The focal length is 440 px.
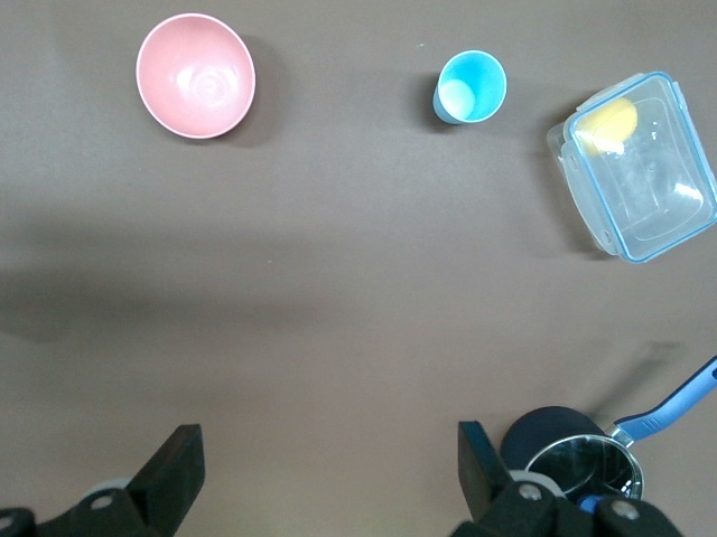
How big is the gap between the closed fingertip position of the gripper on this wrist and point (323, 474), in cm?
54.8

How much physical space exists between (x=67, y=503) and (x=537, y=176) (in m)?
0.828

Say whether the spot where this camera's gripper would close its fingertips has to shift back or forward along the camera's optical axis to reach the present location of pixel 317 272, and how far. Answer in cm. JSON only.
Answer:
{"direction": "forward", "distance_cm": 42.5}

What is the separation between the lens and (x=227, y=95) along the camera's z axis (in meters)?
0.530

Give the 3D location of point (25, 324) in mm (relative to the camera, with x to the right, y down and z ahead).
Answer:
(-460, 75, 588)

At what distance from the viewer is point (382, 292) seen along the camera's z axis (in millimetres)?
597

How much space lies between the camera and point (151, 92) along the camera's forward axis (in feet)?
1.639

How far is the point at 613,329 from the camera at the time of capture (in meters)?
0.620

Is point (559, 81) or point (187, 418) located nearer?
point (559, 81)

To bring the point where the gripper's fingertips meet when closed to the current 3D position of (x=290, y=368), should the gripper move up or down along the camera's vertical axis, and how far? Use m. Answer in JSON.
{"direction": "down", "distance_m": 0.080}

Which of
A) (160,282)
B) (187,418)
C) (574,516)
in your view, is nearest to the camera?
(574,516)

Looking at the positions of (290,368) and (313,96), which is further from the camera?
(290,368)

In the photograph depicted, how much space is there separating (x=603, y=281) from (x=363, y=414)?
0.390m

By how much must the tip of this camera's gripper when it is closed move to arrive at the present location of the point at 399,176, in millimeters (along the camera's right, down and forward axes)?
(61, -183, 404)

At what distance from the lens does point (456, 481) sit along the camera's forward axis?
661 mm

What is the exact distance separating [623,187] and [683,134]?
0.287ft

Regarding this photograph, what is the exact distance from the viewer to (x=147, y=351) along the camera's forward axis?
0.602 m

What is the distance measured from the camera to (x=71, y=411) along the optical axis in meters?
0.615

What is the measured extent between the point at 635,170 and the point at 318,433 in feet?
1.809

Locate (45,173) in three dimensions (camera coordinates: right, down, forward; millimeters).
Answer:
(-405, -124, 551)

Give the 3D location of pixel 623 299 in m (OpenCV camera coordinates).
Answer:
(0.373, 0.041, 0.612)

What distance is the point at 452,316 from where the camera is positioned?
1.993 feet

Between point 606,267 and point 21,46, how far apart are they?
80.4cm

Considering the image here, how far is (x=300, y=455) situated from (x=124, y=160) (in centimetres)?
47.7

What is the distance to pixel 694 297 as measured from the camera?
2.016 feet

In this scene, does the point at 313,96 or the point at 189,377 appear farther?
the point at 189,377

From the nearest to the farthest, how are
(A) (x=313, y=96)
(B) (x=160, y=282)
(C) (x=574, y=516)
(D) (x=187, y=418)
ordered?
(C) (x=574, y=516) → (A) (x=313, y=96) → (B) (x=160, y=282) → (D) (x=187, y=418)
